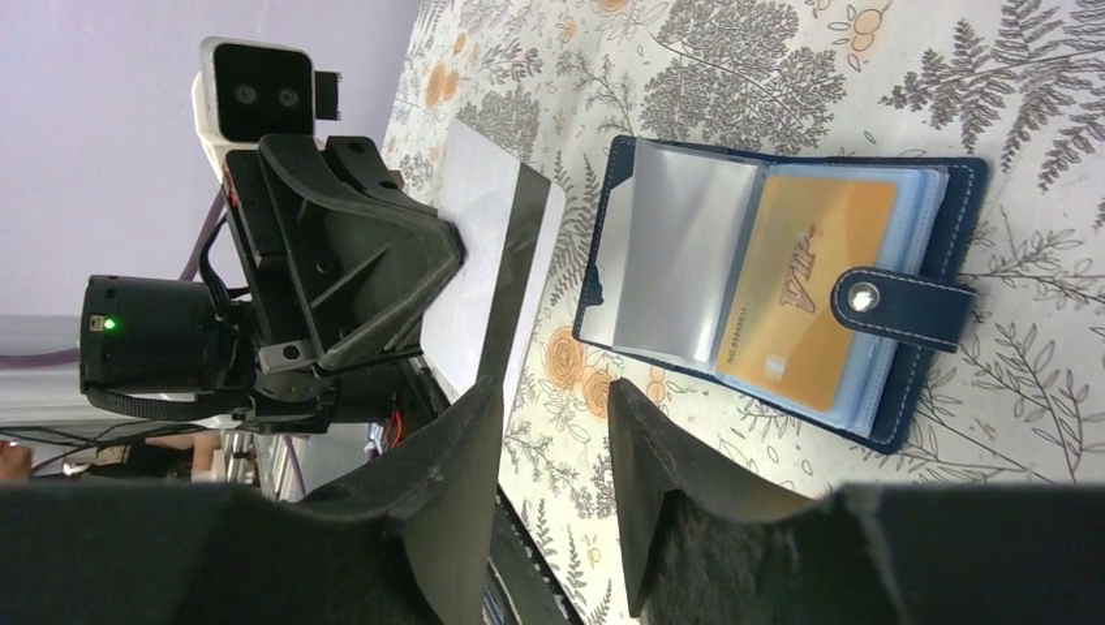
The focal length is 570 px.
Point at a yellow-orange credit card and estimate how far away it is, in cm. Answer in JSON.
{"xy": [822, 215], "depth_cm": 21.3}
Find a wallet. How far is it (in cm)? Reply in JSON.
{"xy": [773, 261], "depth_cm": 22.9}
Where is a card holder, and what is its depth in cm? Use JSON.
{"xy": [911, 324], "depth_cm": 17.6}
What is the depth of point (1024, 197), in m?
0.175
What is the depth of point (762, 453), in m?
0.238
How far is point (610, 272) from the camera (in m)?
0.257
